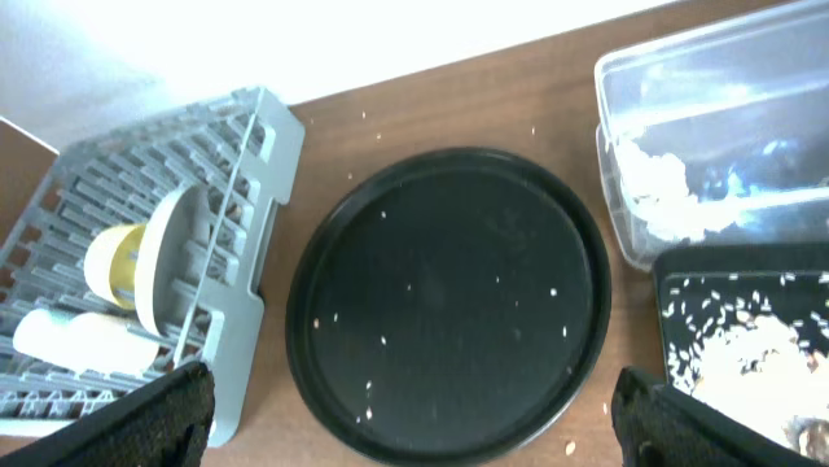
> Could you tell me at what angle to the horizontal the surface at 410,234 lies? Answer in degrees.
0
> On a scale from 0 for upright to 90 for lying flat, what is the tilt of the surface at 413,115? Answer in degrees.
90
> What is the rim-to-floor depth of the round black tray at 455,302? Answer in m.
0.016
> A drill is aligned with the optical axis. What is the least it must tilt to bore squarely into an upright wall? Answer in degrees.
53
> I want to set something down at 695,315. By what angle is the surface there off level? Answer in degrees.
1
